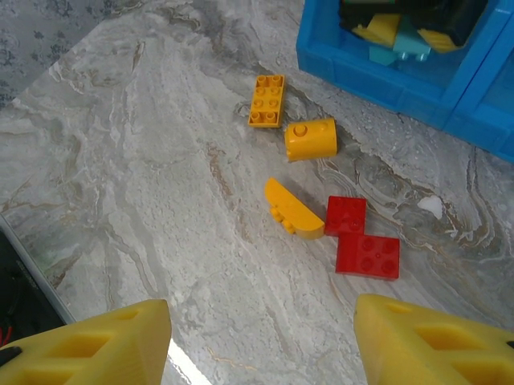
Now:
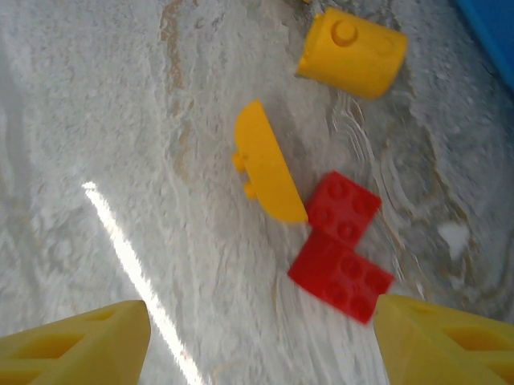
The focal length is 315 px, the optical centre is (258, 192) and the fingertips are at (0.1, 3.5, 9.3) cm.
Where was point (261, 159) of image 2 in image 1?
[285, 203]
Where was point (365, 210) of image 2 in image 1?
[359, 208]
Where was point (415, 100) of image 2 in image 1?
[361, 144]
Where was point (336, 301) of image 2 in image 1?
[371, 271]
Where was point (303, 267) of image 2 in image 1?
[341, 260]
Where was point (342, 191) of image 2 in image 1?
[339, 203]
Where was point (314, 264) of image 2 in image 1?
[346, 254]
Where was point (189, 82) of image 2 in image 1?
[234, 190]
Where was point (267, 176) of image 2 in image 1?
[291, 210]
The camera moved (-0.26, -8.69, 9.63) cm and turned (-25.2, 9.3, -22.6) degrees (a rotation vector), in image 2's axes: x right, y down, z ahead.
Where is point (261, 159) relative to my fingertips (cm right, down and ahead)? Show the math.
Match in image 1: (285, 203)
Lens distortion: small
Corrected for the turn = (285, 203) rotated by (25.2, -9.3, 22.6) degrees = (257, 61)
Shift in y = 61 - 159 = -98 px
Pixels from centre = 61 - 192 = -131 px
Depth = (focal length · move down - pixels from centre · move ahead) / shift = (315 · (-8.69) - (-131) · 9.63) / (-98) = (-2737.35 - (-1261.53)) / (-98) = -1475.82 / (-98) = 15.1 cm
Right of the camera = (x - centre x) · depth / focal length = (261 - 258) · 15.1 / 315 = 0.1 cm
Down from the camera = (y - centre y) · depth / focal length = (159 - 192) · 15.1 / 315 = -1.6 cm
From the fingertips = (right, down, depth) - fingertips = (0.1, -1.6, 15.1) - (0.1, 3.5, 9.3) = (0.0, -5.1, 5.8) cm
Between the fingers? no
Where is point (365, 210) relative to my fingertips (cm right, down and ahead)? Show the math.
Match in image 1: (359, 208)
Lens distortion: small
Corrected for the turn = (359, 208) rotated by (25.2, -9.3, 22.6) degrees = (323, 98)
Shift in y = 98 - 210 = -112 px
Pixels from centre = 98 - 192 = -94 px
Depth = (focal length · move down - pixels from centre · move ahead) / shift = (315 · (-8.69) - (-94) · 9.63) / (-112) = (-2737.35 - (-905.22)) / (-112) = -1832.13 / (-112) = 16.4 cm
Right of the camera = (x - centre x) · depth / focal length = (365 - 258) · 16.4 / 315 = 5.6 cm
Down from the camera = (y - centre y) · depth / focal length = (210 - 192) · 16.4 / 315 = 0.9 cm
From the fingertips = (right, down, depth) - fingertips = (5.6, 0.9, 16.4) - (0.1, 3.5, 9.3) = (5.5, -2.6, 7.1) cm
Between the fingers? no
